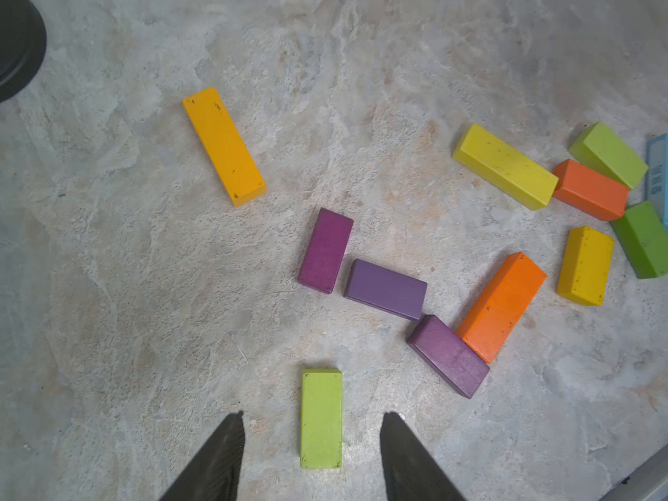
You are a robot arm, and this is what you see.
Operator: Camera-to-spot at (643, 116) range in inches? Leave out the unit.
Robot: 12.1
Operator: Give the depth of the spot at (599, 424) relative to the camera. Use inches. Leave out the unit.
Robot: 9.5
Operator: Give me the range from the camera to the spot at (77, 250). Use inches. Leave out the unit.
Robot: 7.8
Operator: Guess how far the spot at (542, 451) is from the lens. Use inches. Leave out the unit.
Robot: 9.0
